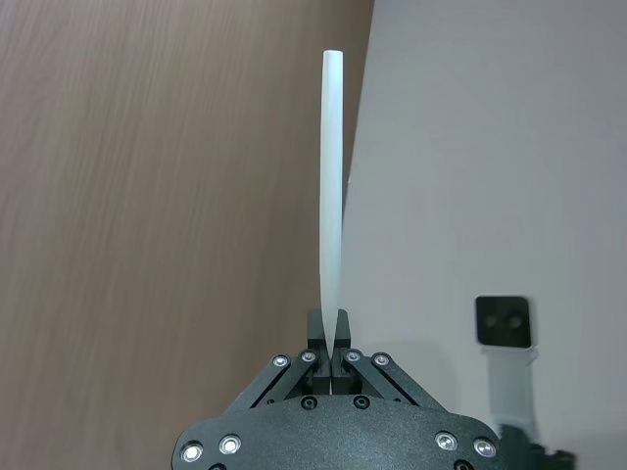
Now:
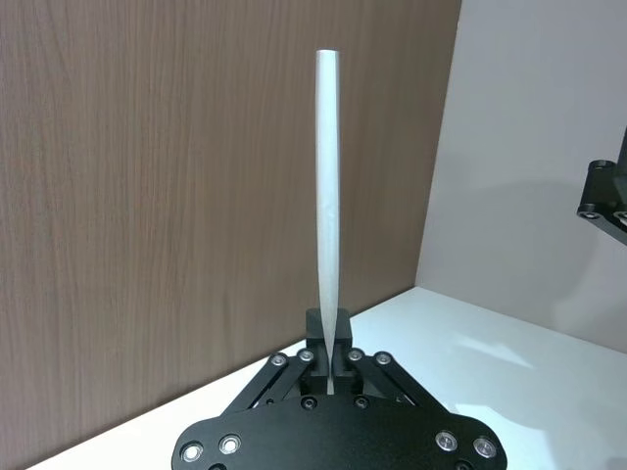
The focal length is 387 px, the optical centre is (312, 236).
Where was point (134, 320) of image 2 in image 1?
out of view
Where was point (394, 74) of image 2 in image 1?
[288, 253]
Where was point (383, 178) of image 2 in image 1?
[279, 338]
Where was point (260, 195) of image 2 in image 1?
[159, 364]
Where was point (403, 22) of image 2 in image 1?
[296, 214]
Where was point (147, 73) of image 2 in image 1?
[71, 274]
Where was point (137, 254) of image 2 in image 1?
[26, 432]
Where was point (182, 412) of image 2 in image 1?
out of view
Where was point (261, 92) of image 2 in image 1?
[169, 278]
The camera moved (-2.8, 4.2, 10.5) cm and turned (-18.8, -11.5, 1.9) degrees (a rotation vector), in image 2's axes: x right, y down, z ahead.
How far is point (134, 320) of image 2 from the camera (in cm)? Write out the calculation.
Same point in image 1: out of view, so can't triangulate
Estimated depth ~ 34.7 cm
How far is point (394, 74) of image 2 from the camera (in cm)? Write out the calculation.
Same point in image 1: (288, 253)
Lens distortion: small
With the camera's turn undone = (288, 253) rotated by (18.8, 11.5, -1.9) degrees = (366, 122)
Disparity in y = 122 - 74 = 48 px
Pixels from centre = 122 - 236 = -114 px
Depth = (focal length * move down - pixels from centre * move ahead) / disparity = (387 * 4.2 - (-114) * 10.5) / 48 = (1625.4 - (-1197)) / 48 = 2822.4 / 48 = 58.8 cm
